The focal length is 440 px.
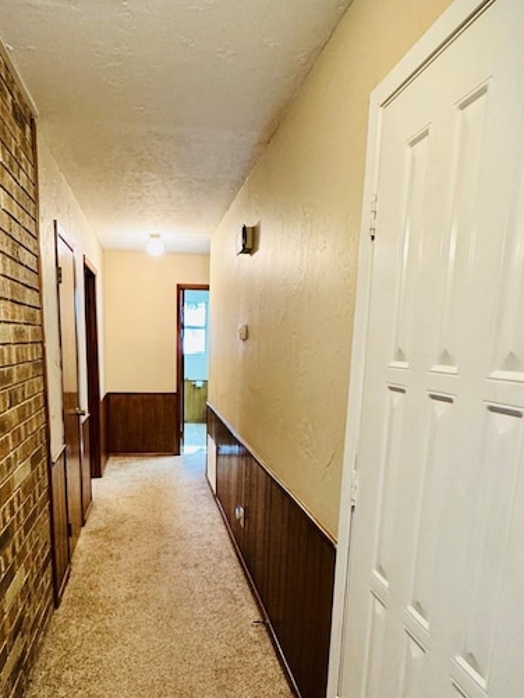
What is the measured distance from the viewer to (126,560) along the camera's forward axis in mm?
2657

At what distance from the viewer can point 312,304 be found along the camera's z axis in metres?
1.73

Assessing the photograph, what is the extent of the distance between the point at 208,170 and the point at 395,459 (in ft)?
7.67

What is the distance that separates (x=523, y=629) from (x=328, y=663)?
0.89 m

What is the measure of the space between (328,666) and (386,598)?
50 cm

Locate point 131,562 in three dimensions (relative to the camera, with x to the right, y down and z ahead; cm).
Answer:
(-89, 147, 265)

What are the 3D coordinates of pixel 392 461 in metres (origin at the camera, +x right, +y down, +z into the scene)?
(0.32, 0.30, 1.11)

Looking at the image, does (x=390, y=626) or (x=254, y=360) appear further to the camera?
(x=254, y=360)

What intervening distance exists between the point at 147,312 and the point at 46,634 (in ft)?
13.1

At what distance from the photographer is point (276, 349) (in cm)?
219

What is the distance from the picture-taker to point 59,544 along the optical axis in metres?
2.17

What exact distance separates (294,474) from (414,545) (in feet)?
2.75

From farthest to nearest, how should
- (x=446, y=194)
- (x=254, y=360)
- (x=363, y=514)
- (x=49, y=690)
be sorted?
1. (x=254, y=360)
2. (x=49, y=690)
3. (x=363, y=514)
4. (x=446, y=194)

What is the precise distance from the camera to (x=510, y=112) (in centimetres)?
88

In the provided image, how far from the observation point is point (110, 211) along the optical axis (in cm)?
373

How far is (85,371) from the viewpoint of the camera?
3783 millimetres

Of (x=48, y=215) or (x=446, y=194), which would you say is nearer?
(x=446, y=194)

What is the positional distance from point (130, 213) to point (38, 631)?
3188 millimetres

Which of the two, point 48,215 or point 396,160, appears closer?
point 396,160

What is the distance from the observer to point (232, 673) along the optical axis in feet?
5.64

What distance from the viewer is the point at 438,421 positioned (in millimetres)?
966

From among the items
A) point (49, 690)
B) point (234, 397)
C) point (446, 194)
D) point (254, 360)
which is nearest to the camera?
point (446, 194)

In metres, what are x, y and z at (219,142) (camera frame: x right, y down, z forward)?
(-0.25, -1.01, 2.51)
